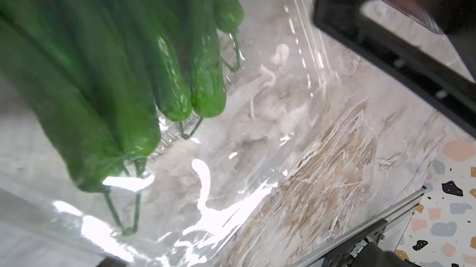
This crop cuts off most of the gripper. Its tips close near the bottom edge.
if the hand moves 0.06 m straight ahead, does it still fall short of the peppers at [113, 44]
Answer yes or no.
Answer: No
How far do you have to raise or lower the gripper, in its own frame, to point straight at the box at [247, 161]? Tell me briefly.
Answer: Move the gripper 0.039 m down.
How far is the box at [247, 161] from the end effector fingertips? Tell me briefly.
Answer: Roughly 0.123 m.
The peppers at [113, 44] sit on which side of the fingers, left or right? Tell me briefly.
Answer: The peppers at [113, 44]? left.
